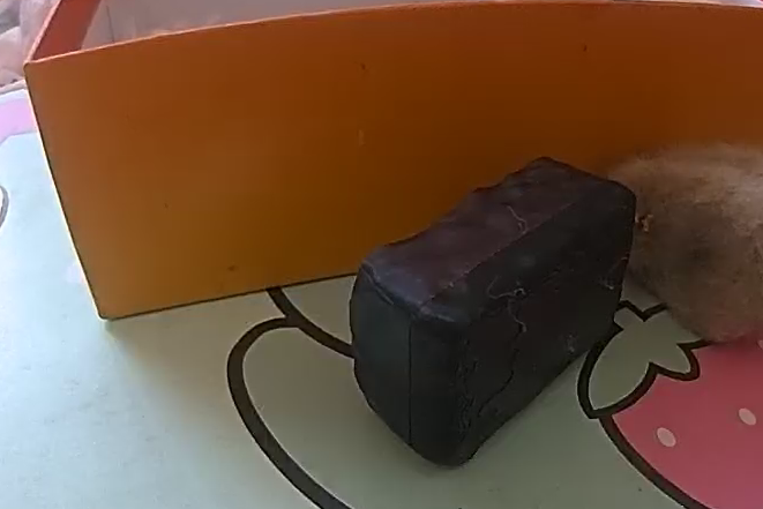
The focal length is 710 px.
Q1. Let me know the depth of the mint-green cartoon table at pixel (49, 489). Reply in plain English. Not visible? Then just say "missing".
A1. 127 mm.

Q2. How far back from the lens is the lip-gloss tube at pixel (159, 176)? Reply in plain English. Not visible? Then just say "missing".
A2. missing

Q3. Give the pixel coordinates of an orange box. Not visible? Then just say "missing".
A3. (453, 143)

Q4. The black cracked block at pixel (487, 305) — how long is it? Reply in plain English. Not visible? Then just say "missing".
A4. Approximately 64 mm.

